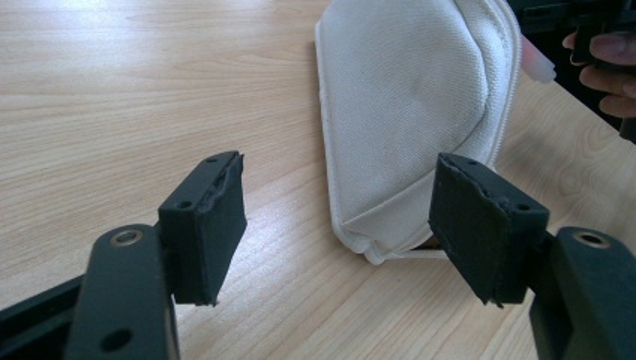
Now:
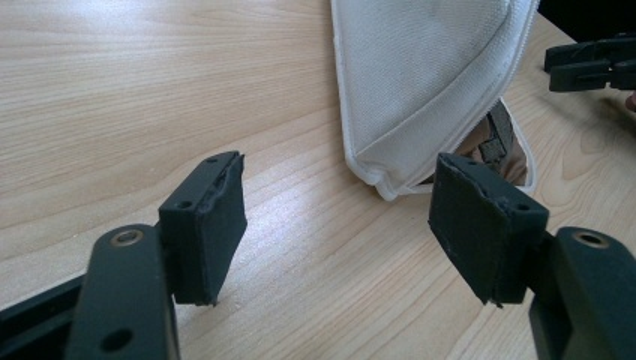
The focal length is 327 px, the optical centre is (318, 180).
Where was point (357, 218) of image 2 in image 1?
[343, 285]
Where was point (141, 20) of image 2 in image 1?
[121, 76]
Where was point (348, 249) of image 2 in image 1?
[334, 321]
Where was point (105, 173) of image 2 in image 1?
[79, 254]
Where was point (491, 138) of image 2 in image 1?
hidden
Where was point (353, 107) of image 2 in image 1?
[337, 170]
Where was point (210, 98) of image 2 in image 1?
[192, 160]
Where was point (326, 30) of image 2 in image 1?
[310, 77]
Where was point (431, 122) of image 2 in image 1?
[415, 203]
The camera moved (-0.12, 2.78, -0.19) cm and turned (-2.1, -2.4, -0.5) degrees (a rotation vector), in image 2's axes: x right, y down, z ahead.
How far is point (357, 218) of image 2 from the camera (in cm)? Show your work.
Same point in image 1: (343, 285)
Lens distortion: small
Without the rotation = (343, 285) rotated by (2.1, 2.4, 0.5) degrees = (356, 273)
Parallax in y = 273 - 218 = 55 px
Pixels from centre = 273 - 180 = 93 px
Depth = (focal length * move down - pixels from centre * move ahead) / parallax = (327 * 2.78 - 93 * (-0.19)) / 55 = (909.06 - (-17.67)) / 55 = 926.73 / 55 = 16.8 cm
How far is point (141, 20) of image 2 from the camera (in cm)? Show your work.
Same point in image 1: (121, 76)
Lens distortion: small
Without the rotation = (121, 76) rotated by (2.1, 2.4, 0.5) degrees = (138, 64)
Parallax in y = 64 - 20 = 44 px
Pixels from centre = 64 - 180 = -116 px
Depth = (focal length * move down - pixels from centre * move ahead) / parallax = (327 * 2.78 - (-116) * (-0.19)) / 44 = (909.06 - 22.04) / 44 = 887.02 / 44 = 20.2 cm
